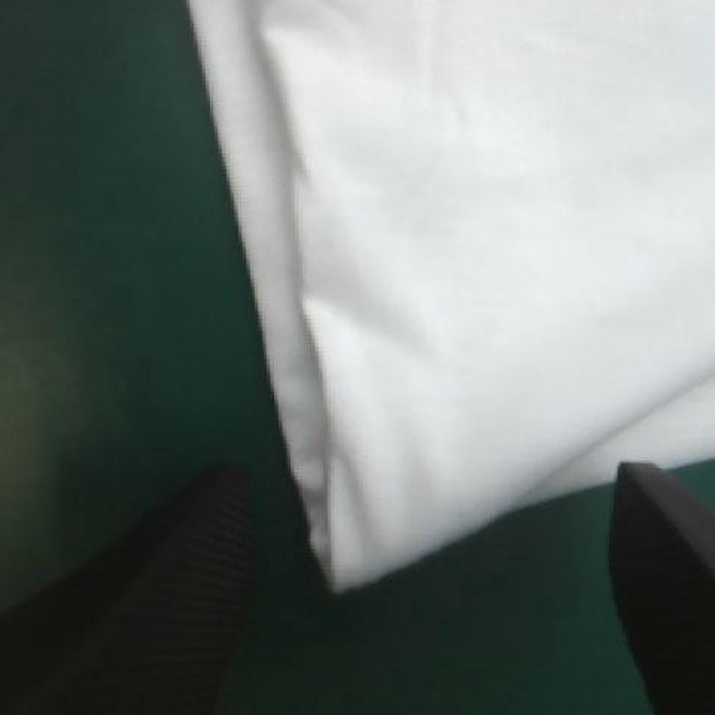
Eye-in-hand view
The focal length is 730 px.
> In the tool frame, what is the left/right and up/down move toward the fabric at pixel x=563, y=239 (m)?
right: 0.023 m; up: 0.039 m
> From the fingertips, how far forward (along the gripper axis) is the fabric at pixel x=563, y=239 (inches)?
about 1.1 in
